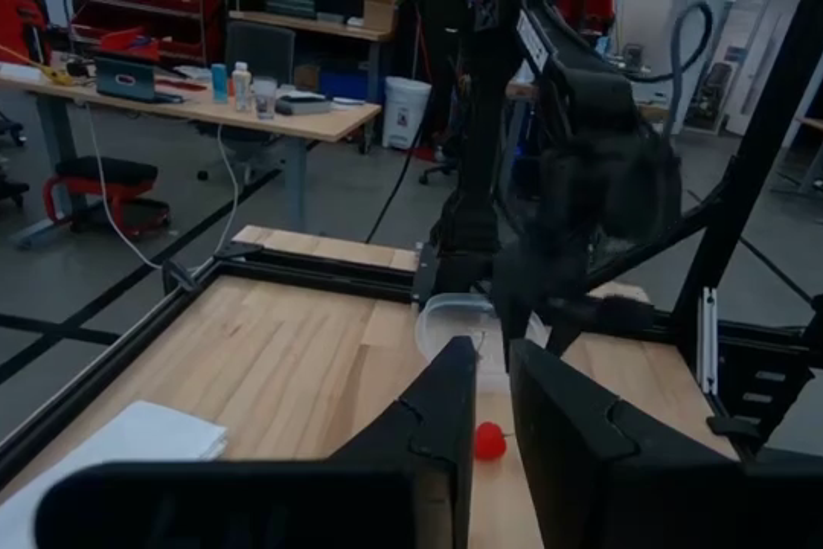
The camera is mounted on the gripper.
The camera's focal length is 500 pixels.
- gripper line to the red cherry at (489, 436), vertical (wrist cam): 28.1cm down
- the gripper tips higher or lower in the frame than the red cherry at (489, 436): higher
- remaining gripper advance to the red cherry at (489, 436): 33.9cm
